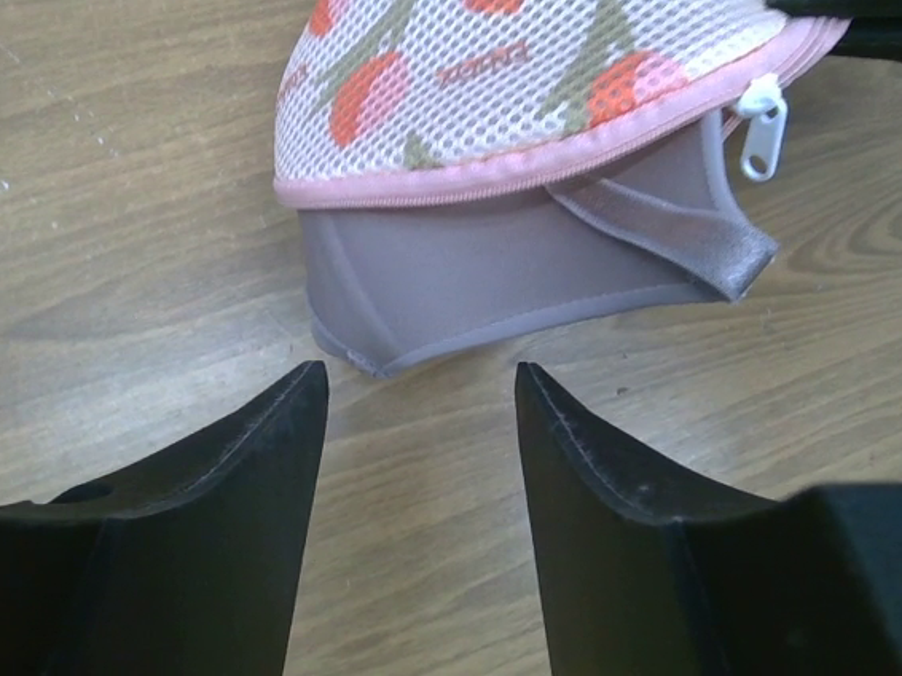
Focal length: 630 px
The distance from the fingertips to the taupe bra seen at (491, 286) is 0.032 metres.
